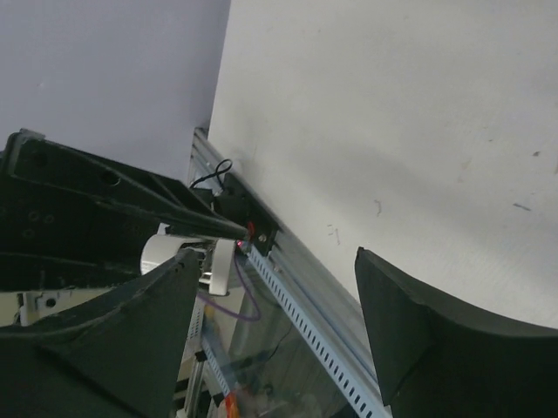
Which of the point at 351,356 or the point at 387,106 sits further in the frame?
the point at 351,356

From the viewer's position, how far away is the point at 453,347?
0.212 ft

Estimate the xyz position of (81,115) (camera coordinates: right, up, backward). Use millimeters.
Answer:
(-410, 198, -693)

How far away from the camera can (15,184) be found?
16.9cm

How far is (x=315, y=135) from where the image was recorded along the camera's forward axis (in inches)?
18.18

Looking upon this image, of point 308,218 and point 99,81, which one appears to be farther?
point 99,81

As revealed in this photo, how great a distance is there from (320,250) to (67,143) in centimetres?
59.3

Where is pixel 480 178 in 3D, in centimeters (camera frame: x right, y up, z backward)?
(17.1, 2.8, -28.8)

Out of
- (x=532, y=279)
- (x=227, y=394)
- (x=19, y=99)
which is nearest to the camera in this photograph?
(x=532, y=279)

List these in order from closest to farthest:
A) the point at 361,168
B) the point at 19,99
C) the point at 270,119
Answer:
the point at 361,168, the point at 270,119, the point at 19,99

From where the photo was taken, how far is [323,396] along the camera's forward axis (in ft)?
1.599

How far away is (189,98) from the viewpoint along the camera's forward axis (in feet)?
2.590

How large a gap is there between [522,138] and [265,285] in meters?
0.446

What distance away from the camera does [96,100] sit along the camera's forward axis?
69.3cm

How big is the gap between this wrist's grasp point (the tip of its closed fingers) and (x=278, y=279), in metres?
0.426

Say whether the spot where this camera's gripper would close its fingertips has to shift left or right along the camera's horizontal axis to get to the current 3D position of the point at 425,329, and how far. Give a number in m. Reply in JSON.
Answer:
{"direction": "right", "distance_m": 0.035}

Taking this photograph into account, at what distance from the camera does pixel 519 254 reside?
0.267m

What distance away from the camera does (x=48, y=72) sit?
0.627m

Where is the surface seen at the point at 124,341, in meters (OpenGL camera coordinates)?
(-0.035, -0.029, -0.076)

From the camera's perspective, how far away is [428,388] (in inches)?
2.97

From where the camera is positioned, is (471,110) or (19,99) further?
(19,99)

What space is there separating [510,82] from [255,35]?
0.428m

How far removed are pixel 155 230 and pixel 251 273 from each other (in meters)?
0.419

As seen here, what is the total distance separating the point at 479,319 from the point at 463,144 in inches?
10.59

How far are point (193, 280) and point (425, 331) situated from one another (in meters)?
0.089

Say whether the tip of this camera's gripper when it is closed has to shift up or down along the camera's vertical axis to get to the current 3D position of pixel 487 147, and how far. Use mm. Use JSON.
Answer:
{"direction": "up", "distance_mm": 71}

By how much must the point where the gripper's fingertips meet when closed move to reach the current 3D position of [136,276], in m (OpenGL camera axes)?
(-0.079, -0.019, -0.040)
